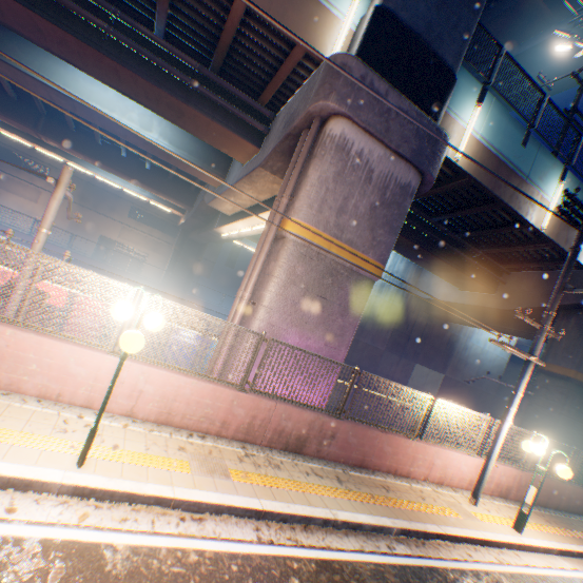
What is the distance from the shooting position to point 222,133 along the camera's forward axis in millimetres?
11992

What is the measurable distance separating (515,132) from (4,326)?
15.3 meters

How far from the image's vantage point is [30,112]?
2229cm

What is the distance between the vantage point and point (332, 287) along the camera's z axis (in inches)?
361

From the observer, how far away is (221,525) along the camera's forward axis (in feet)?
14.5

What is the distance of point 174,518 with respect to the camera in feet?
13.7

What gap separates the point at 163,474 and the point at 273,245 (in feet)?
20.3

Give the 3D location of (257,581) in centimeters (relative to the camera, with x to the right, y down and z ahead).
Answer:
(-40, 341, 377)

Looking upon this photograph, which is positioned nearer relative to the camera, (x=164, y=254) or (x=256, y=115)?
(x=256, y=115)

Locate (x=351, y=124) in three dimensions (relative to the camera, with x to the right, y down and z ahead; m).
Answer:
(1.49, -4.17, 8.85)

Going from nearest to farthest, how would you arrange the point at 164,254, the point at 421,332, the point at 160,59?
the point at 160,59 → the point at 421,332 → the point at 164,254

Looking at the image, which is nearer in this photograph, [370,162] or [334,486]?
[334,486]

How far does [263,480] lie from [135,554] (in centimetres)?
254

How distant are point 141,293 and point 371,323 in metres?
17.8

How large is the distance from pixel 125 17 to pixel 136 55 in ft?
2.87

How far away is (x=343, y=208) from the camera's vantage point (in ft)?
29.5

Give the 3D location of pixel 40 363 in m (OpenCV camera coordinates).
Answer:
(-4.04, 1.16, 5.15)

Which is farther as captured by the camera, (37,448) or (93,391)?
(93,391)

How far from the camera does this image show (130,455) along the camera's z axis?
4.75 meters

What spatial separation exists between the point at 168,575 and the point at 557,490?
1386cm

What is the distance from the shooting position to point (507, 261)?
57.4 feet

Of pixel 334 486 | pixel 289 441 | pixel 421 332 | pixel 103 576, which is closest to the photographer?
pixel 103 576

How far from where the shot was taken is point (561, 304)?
15247mm
